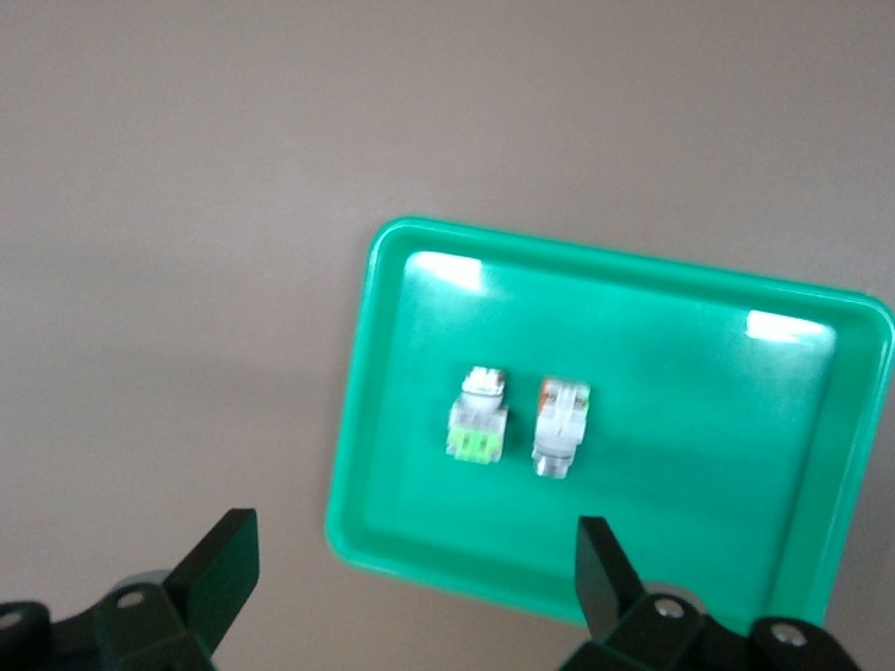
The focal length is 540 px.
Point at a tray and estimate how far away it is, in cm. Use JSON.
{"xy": [671, 531], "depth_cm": 38.0}
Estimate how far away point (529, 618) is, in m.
0.401
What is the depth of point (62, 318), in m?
0.430
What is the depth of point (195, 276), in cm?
41.1
